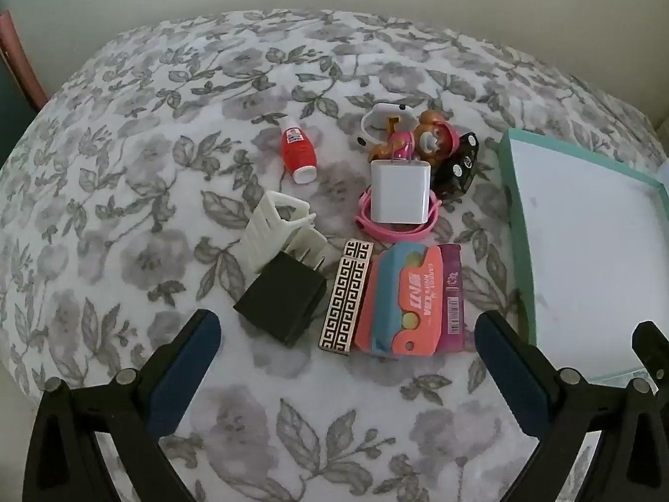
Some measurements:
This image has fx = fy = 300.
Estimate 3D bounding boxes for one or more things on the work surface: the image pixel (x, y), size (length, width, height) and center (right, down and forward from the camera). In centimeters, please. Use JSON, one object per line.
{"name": "white plastic holder", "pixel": [266, 234], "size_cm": [5.4, 3.1, 5.0], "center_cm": [-3.8, -1.0, 20.0]}
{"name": "small red bottle", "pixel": [298, 153], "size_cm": [7.3, 2.6, 1.8], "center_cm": [-3.5, -9.0, 25.1]}

